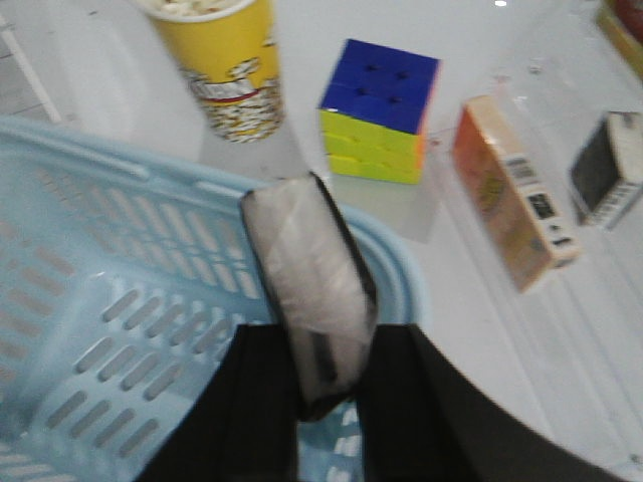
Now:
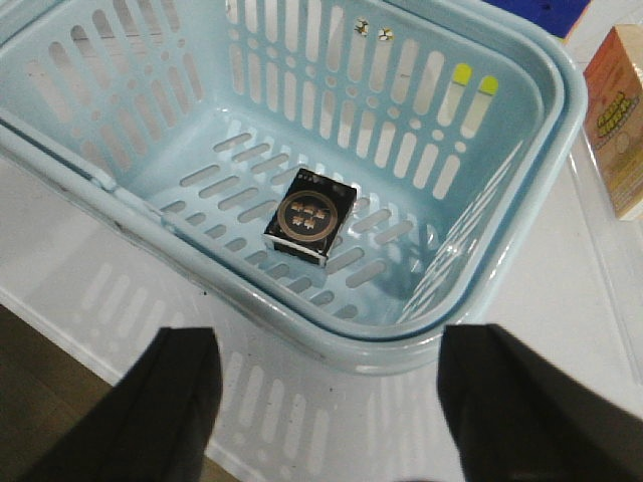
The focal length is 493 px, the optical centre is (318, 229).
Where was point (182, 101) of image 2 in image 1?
[53, 288]
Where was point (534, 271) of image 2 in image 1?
hidden
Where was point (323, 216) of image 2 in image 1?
hidden
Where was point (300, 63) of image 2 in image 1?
[160, 238]
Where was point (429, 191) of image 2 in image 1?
hidden
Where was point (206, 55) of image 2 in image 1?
[63, 239]
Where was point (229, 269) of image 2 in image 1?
out of view
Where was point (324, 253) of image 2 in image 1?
hidden
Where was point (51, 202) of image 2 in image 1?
out of view
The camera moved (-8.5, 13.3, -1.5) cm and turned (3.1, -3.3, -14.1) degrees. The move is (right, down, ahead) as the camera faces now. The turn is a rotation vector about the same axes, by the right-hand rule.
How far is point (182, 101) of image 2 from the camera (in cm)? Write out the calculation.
In image 1: (53, 288)
Lens distortion: small
Without the rotation = (53, 288) rotated by (-3.1, 3.3, 14.1) degrees = (78, 251)
Disparity in y = 251 - 101 = 150 px
Pixels from centre = 251 - 229 = 22 px
Depth = (focal length * move down - pixels from centre * move ahead) / disparity = (493 * 13.3 - 22 * (-1.5)) / 150 = (6556.9 - (-33)) / 150 = 6589.9 / 150 = 43.9 cm
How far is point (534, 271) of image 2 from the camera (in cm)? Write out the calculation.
In image 1: hidden, so can't triangulate
Estimated depth ≈ 42.2 cm
